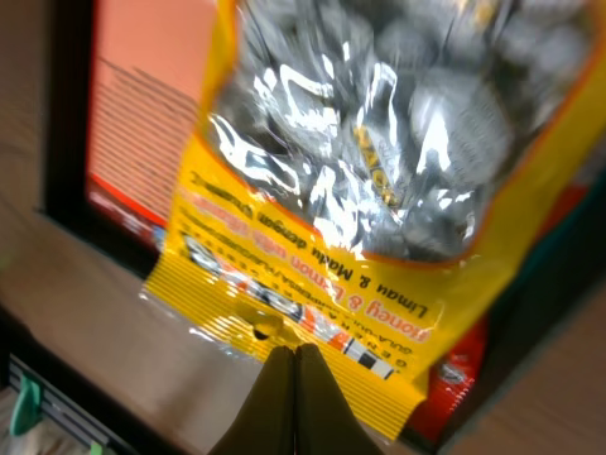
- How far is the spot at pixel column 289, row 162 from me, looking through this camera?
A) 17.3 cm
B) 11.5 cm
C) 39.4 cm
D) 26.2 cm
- B)
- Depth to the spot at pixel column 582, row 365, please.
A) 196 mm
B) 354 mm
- A)
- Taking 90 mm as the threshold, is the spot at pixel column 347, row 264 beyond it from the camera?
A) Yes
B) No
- A)
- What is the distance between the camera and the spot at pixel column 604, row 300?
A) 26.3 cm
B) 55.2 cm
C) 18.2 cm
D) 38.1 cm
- C)
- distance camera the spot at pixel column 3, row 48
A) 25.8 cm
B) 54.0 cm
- A)
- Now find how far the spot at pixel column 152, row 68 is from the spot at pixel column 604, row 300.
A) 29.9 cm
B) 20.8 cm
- B)
